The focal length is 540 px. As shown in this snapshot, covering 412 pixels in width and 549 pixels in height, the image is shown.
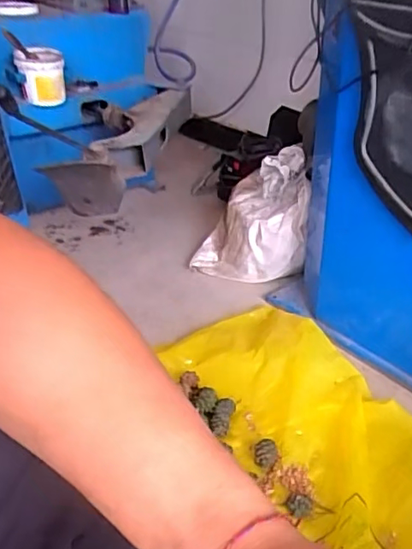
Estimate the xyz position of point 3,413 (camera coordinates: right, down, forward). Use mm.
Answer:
(-103, 72, 278)

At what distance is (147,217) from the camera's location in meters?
1.785

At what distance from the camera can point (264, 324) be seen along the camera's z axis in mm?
1210

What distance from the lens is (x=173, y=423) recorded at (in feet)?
0.819

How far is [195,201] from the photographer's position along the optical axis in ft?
6.078

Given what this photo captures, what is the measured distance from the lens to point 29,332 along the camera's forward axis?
275mm

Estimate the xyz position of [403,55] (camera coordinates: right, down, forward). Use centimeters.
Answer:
(30.4, -33.0, 85.2)

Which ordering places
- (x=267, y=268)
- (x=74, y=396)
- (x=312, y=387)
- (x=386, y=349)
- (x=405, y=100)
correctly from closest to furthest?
(x=74, y=396)
(x=405, y=100)
(x=312, y=387)
(x=386, y=349)
(x=267, y=268)

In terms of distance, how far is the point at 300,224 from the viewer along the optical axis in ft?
4.399

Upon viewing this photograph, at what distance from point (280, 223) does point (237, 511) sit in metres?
1.175

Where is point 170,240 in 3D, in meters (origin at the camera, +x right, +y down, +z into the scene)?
(-0.101, -0.093, 1.640)

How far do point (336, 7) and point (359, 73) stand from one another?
0.156m

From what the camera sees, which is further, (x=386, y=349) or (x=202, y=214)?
(x=202, y=214)

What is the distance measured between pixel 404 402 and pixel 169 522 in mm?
950

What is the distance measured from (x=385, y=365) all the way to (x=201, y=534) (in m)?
0.968

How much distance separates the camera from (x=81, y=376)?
26.2cm

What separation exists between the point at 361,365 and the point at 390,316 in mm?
122

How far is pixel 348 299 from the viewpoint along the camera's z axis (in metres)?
1.234

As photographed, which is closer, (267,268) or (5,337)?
(5,337)

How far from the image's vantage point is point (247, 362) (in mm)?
1099

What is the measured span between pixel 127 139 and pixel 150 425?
117.5 centimetres

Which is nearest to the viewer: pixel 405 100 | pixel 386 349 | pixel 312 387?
pixel 405 100
